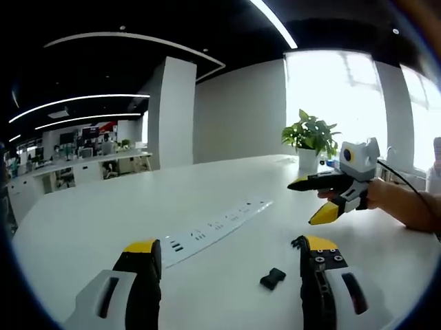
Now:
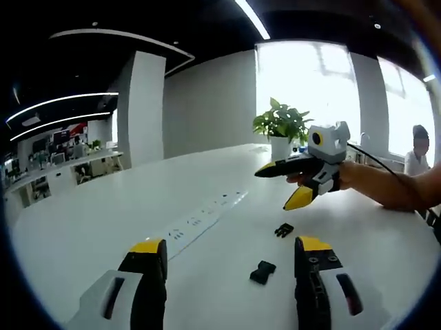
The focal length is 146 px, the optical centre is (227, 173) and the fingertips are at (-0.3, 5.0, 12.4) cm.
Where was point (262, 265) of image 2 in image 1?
[273, 271]
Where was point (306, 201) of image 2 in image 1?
[332, 217]
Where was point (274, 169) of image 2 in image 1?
[306, 183]
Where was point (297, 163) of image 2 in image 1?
[328, 179]
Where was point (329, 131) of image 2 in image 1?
[359, 148]
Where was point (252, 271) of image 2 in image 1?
[263, 277]
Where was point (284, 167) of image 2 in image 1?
[315, 182]
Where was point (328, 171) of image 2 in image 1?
[356, 189]
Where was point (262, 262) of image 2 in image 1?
[273, 269]
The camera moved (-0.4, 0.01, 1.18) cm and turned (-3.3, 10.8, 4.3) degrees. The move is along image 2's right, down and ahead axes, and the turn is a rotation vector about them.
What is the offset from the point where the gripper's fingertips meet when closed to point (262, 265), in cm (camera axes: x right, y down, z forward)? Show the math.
In image 1: (273, 271)
Lens distortion: too large to triangulate
Estimated depth ~ 13.8 cm
Right of the camera ~ 3.9 cm
Down from the camera ~ 10.4 cm
Offset = (right, down, depth) - fingertips = (3.9, 10.4, 13.8) - (-0.3, 5.0, 12.4) = (4.2, 5.4, 1.4) cm
Between the fingers? no
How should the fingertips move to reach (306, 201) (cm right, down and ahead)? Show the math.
In image 1: (332, 217)
Lens distortion: too large to triangulate
Estimated depth ~ 18.9 cm
Right of the camera ~ 11.6 cm
Down from the camera ~ 4.1 cm
Offset = (right, down, depth) - fingertips = (11.6, 4.1, 18.9) - (-0.3, 5.0, 12.4) = (11.9, -0.9, 6.5) cm
Between the fingers? no
